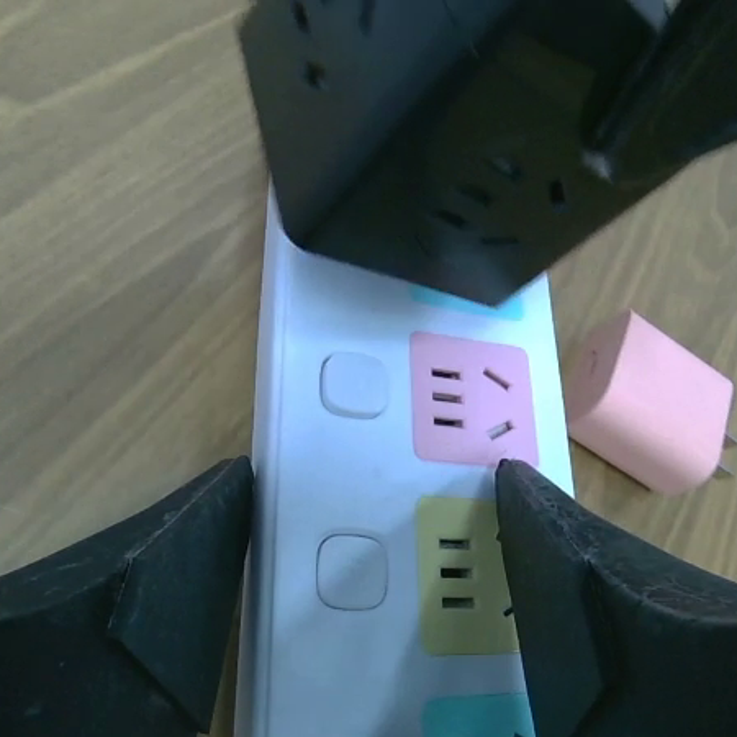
> In the camera view, does sliding the pink plug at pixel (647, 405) away from the long white power strip mean moving it left or right?
Right.
> Would tapping the pink plug from the right move it closer to the middle of the image?
Yes.
